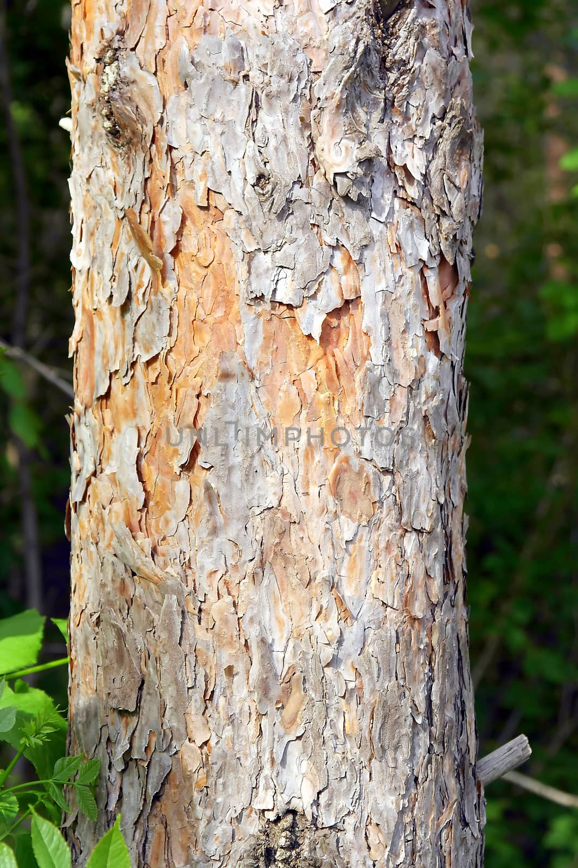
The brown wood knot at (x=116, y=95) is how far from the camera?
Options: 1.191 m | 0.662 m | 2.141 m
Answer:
0.662 m
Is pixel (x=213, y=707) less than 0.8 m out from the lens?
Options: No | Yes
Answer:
Yes
